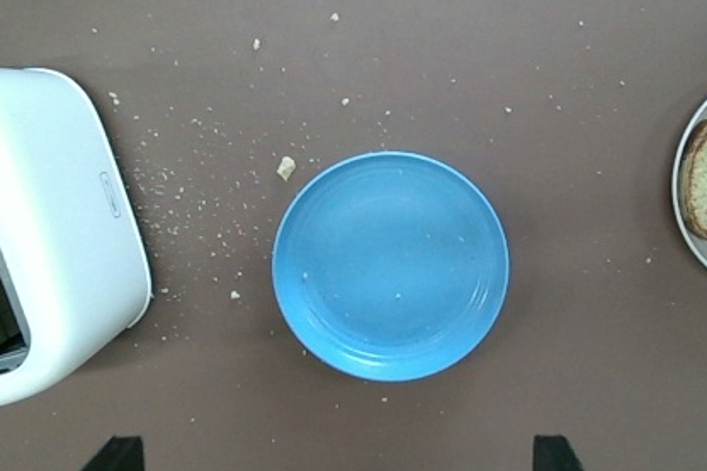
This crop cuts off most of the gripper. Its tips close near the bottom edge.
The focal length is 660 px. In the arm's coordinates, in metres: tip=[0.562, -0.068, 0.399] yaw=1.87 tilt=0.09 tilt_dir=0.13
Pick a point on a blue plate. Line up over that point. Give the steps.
Blue plate: at (393, 266)
Going straight down, the gripper lands at: (378, 189)
Gap right in the image: about 0.012 m
Gap up in the image: about -0.067 m
Image right, in the arm's axes = (cos(yaw), sin(yaw)) = (cos(1.87), sin(1.87)) = (-0.295, 0.956)
Image up, in the arm's axes = (-sin(yaw), cos(yaw)) = (-0.956, -0.295)
Move = gap right * image right + gap up * image up = 0.012 * (-0.295, 0.956) + (-0.067) * (-0.956, -0.295) = (0.061, 0.031) m
Goal = tip + move = (0.562, -0.068) + (0.061, 0.031) = (0.623, -0.037) m
Length of the move = sqrt(0.061^2 + 0.031^2) = 0.068 m
Already lined up (within 0.02 m)? 0.068 >= 0.02, so no
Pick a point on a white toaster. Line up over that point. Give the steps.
White toaster: at (38, 211)
Going straight down, the gripper lands at: (378, 189)
Gap right in the image: about -0.213 m
Gap up in the image: about 0.014 m, ignoring height (the point only appears below the landing spot because of the viewpoint)
Image right, in the arm's axes = (cos(yaw), sin(yaw)) = (cos(1.87), sin(1.87)) = (-0.295, 0.956)
Image up, in the arm's axes = (-sin(yaw), cos(yaw)) = (-0.956, -0.295)
Move = gap right * image right + gap up * image up = -0.213 * (-0.295, 0.956) + 0.014 * (-0.956, -0.295) = (0.049, -0.208) m
Goal = tip + move = (0.562, -0.068) + (0.049, -0.208) = (0.611, -0.276) m
Length of the move = sqrt(0.049^2 + (-0.208)^2) = 0.214 m
Already lined up (within 0.02 m)? 0.214 >= 0.02, so no
